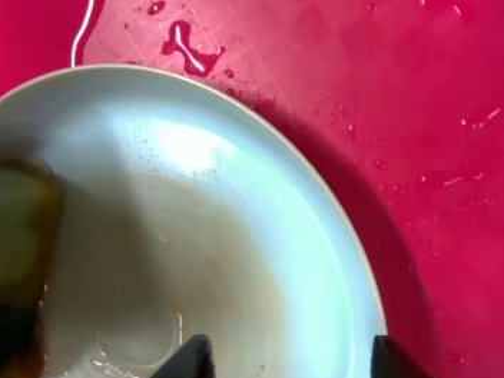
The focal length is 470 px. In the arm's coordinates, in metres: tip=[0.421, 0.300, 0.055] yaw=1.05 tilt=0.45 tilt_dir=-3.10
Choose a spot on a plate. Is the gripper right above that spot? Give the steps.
Plate: pixel (208, 244)
Spot straight below the gripper: (335, 285)
Offset right in the picture ≈ -0.045 m
Offset up in the picture ≈ 0.011 m
Picture right, in the arm's axes = (cos(yaw), sin(yaw)) = (cos(1.05), sin(1.05)) = (0.498, 0.867)
Picture up, in the arm's axes = (-sin(yaw), cos(yaw)) = (-0.867, 0.498)
Move = offset right × picture right + offset up × picture up = -0.045 × (0.498, 0.867) + 0.011 × (-0.867, 0.498) = (-0.032, -0.034) m
Target = tip + move = (0.421, 0.300) + (-0.032, -0.034) = (0.389, 0.266) m
Distance to move = √((-0.032)² + (-0.034)²) = 0.047 m
Lined up (within 0.02 m)? 0.047 ≥ 0.02, so no
